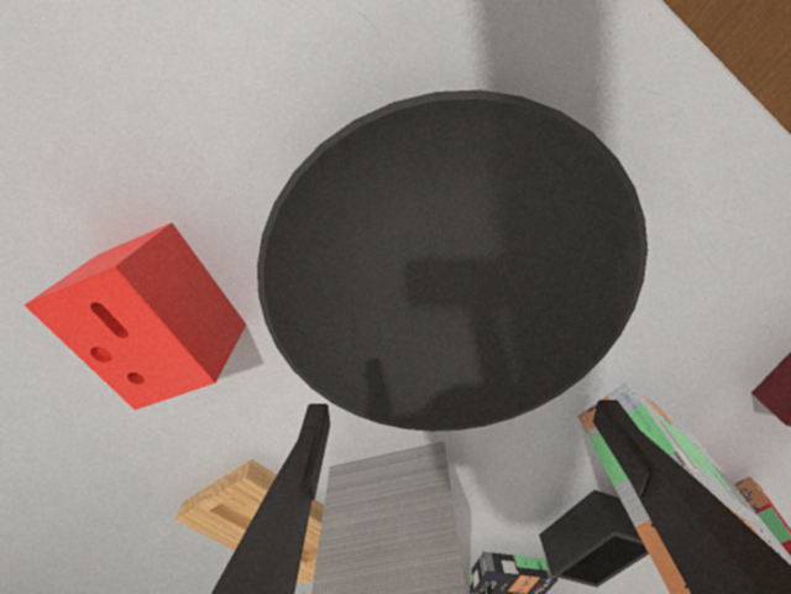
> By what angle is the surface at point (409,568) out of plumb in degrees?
about 0 degrees
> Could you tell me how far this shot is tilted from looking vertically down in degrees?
about 31 degrees
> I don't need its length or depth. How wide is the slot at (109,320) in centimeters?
about 0.7 centimetres
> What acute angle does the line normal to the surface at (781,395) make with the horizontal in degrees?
about 0 degrees
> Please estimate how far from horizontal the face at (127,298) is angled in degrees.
about 0 degrees
